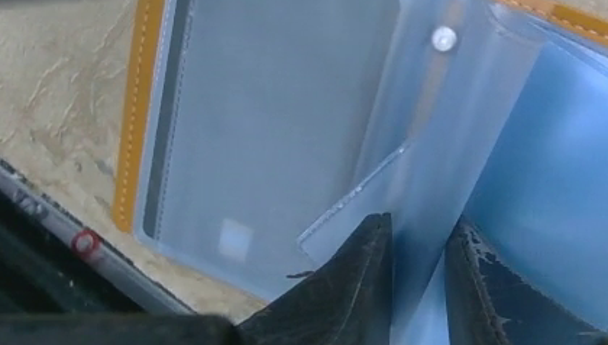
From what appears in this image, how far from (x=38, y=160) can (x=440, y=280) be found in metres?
0.135

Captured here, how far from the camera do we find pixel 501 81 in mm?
126

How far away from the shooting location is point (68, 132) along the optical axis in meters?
0.205

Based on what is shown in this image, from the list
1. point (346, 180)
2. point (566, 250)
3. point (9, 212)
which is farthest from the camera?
point (9, 212)

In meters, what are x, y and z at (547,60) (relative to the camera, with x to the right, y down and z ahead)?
(0.050, -0.023, 0.123)

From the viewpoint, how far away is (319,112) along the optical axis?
0.157 m

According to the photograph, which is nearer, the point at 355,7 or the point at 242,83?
the point at 355,7

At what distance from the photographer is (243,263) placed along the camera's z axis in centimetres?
18.6

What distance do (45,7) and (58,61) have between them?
0.61 inches

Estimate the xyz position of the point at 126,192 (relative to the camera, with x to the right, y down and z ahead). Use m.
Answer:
(-0.051, 0.005, 0.201)

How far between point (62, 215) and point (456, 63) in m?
0.142

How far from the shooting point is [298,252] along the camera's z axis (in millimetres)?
173

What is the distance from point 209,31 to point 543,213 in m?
0.096

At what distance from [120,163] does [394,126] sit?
9.0 centimetres

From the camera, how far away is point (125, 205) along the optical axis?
203 mm

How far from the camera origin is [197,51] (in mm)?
172

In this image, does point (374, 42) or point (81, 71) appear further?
point (81, 71)

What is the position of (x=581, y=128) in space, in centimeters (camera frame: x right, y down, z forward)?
(5.7, -0.9, 12.2)

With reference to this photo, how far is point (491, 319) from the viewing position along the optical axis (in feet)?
0.265

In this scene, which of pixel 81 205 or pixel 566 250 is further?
pixel 81 205

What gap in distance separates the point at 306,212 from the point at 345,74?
39 millimetres

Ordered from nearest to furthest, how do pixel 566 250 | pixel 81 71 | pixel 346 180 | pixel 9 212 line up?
pixel 566 250
pixel 346 180
pixel 81 71
pixel 9 212

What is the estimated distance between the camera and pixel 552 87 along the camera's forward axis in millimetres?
123
